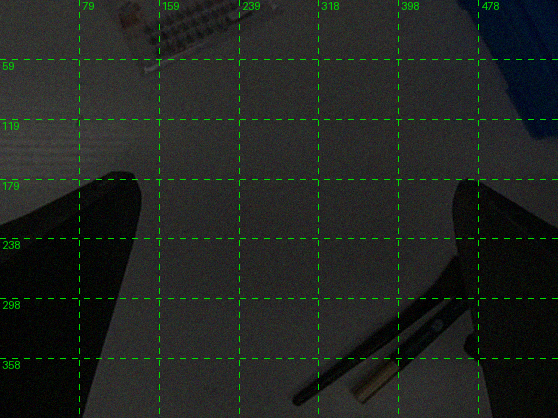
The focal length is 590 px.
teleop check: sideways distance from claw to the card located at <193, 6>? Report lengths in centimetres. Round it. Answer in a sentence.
The left/right displacement of the card located at <193, 6> relative to the tool tip is 9 centimeters left.
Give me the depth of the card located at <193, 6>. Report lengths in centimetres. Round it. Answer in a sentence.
The card located at <193, 6> sits 44 centimeters from the camera.
